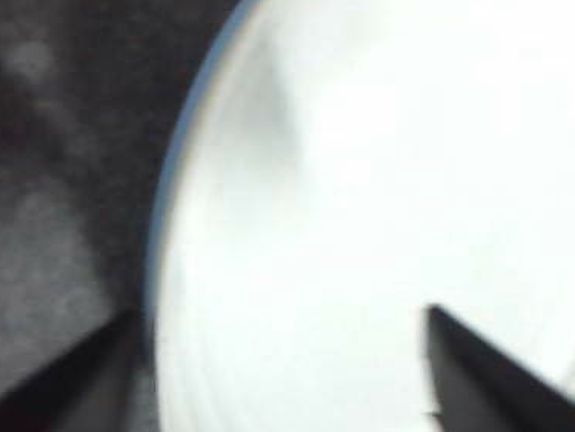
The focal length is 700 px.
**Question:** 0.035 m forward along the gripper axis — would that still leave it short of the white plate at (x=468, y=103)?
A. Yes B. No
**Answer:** A.

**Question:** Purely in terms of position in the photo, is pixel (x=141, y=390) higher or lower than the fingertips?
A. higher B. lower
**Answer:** B.

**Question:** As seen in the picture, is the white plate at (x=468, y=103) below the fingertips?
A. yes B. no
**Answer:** B.

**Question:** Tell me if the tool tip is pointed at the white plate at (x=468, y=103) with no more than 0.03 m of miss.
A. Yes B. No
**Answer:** B.

